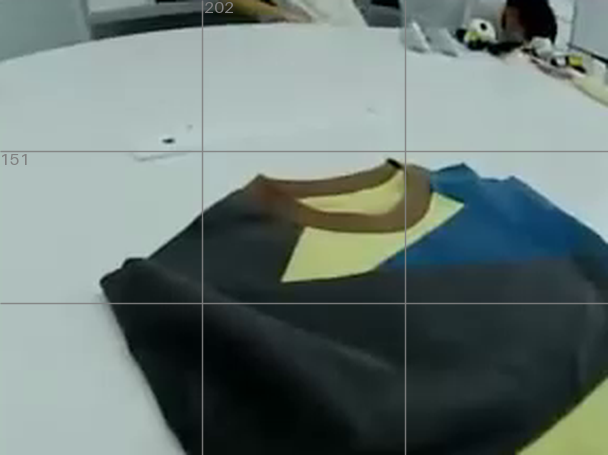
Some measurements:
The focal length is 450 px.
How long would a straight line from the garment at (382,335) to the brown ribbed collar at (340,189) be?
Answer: About 0.132 meters.
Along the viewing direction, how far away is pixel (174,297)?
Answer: About 0.176 meters.
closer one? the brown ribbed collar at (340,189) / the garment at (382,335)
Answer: The garment.
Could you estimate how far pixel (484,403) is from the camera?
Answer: About 0.174 meters.
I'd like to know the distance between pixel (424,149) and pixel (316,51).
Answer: About 0.403 meters.
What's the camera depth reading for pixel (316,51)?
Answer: About 0.733 meters.
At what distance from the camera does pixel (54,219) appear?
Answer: About 0.251 meters.
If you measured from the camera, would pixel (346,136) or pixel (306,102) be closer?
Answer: Pixel (346,136).
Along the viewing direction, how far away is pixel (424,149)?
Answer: About 0.408 meters.
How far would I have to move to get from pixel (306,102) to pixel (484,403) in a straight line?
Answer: About 0.372 meters.
